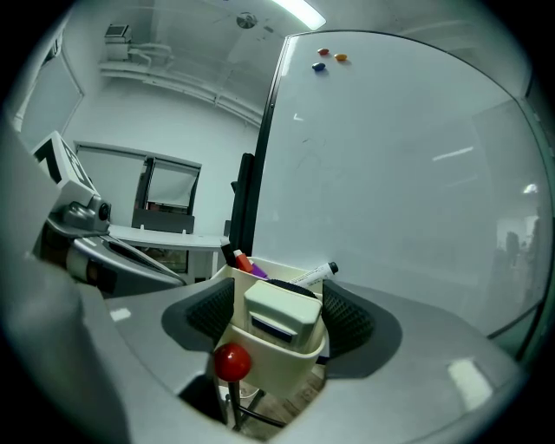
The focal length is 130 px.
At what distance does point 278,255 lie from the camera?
0.18 meters

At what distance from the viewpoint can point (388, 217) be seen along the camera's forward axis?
0.13m

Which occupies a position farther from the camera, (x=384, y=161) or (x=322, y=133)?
(x=322, y=133)

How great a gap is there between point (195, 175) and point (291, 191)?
7.088 feet

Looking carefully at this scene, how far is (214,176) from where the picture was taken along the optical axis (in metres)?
1.83

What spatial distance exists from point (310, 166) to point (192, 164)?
6.903 feet

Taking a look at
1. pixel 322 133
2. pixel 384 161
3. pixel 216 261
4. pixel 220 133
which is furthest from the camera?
pixel 220 133

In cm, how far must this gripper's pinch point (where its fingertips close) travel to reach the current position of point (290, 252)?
7.2

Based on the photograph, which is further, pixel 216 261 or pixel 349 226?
pixel 216 261

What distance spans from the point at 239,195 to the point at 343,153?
0.17 meters

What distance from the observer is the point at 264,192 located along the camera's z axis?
199mm

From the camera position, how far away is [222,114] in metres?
1.75

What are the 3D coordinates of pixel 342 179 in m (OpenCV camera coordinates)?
(0.083, -0.052, 0.158)

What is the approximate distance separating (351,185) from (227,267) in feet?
0.60

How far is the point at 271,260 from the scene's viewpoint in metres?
0.18

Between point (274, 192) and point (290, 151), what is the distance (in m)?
0.07

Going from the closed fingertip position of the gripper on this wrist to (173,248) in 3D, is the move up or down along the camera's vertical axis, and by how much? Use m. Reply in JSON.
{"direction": "down", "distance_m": 0.231}

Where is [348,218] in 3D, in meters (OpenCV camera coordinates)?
(0.086, 0.000, 0.151)

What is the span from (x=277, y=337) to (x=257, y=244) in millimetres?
136

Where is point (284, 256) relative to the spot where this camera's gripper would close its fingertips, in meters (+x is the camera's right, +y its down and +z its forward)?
(0.016, -0.001, 0.070)

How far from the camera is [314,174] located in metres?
0.17

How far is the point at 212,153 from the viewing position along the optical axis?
5.826 feet

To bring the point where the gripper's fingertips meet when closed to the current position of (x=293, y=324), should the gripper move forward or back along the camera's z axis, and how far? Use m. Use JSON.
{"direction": "back", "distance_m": 0.041}

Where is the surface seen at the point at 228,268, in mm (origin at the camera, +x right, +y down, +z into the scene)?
(-59, 59, 144)

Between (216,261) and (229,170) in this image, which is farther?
(229,170)

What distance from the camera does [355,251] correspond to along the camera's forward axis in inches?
5.67

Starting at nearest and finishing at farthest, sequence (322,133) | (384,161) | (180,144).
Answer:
1. (384,161)
2. (322,133)
3. (180,144)
